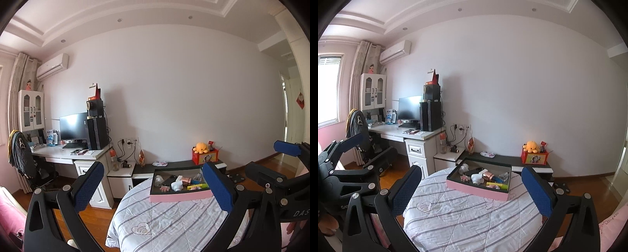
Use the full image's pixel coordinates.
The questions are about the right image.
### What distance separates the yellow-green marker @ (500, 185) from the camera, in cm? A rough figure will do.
That's 50cm.

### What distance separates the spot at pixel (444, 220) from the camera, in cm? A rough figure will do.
That's 32cm.

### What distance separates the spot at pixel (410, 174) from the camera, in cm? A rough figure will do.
That's 9cm.

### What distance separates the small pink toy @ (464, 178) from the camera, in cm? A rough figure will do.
That's 55cm.

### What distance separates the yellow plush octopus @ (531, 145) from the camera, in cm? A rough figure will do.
That's 129cm.

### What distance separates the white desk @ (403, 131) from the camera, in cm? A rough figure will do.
That's 136cm.

